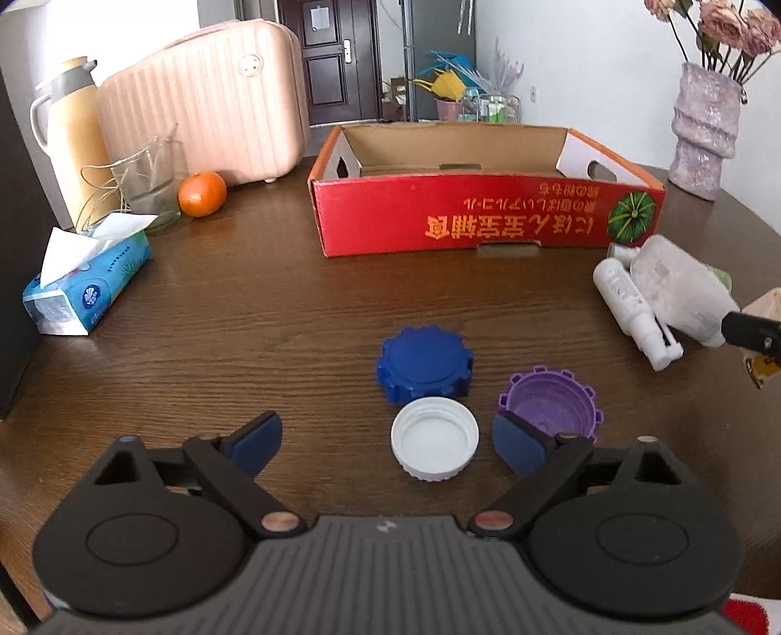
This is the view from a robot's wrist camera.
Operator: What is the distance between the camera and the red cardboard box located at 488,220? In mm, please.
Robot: Around 284 mm
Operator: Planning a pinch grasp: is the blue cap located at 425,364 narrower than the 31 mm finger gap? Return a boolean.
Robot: False
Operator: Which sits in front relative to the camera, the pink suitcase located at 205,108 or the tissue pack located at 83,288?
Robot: The tissue pack
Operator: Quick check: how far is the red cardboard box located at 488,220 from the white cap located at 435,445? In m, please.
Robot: Around 0.197 m
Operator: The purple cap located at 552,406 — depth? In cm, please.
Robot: Around 16.7 cm
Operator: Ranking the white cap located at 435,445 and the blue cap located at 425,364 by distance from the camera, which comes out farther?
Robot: The blue cap
